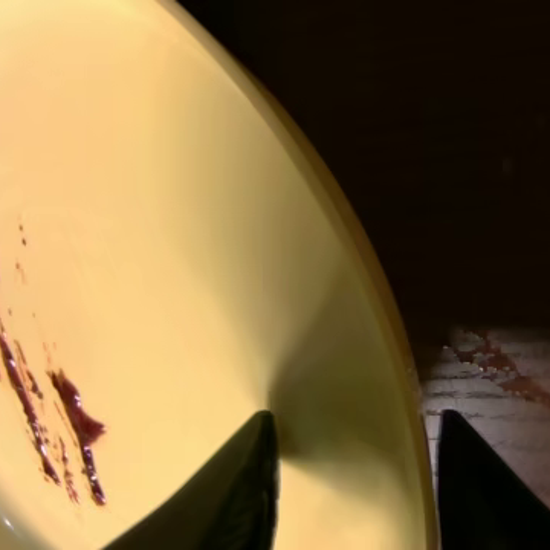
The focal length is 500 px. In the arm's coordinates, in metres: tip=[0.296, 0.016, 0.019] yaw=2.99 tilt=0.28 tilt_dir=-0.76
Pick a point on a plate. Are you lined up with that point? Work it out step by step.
Plate: at (89, 161)
Where the gripper would land: (352, 450)
Offset right in the picture: about -0.062 m
Offset up in the picture: about 0.054 m
Picture right, in the arm's axes = (cos(yaw), sin(yaw)) = (cos(2.99), sin(2.99)) = (-0.989, 0.151)
Picture up, in the arm's axes = (-sin(yaw), cos(yaw)) = (-0.151, -0.989)
Move = offset right * picture right + offset up * picture up = -0.062 * (-0.989, 0.151) + 0.054 * (-0.151, -0.989) = (0.053, -0.063) m
Goal = tip + move = (0.296, 0.016) + (0.053, -0.063) = (0.349, -0.047) m
Length of the move = sqrt(0.053^2 + (-0.063)^2) = 0.082 m
Lined up (within 0.02 m)? 0.082 >= 0.02, so no
